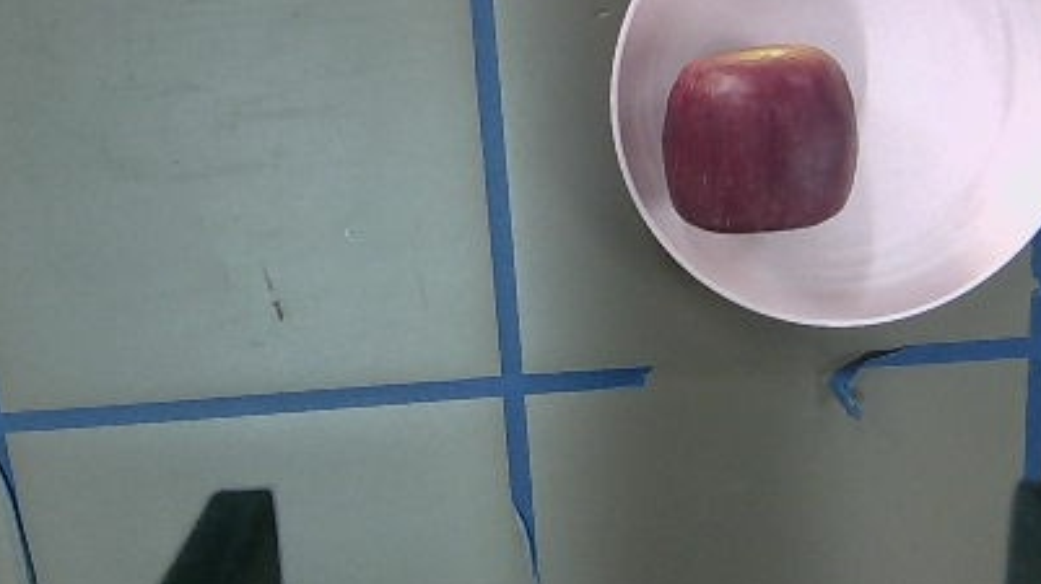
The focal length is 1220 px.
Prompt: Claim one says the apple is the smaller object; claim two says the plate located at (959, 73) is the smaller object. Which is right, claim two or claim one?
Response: Claim one.

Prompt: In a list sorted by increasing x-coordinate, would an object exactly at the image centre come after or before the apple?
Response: Before.

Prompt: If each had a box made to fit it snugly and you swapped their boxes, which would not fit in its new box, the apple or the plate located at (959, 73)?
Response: The plate.

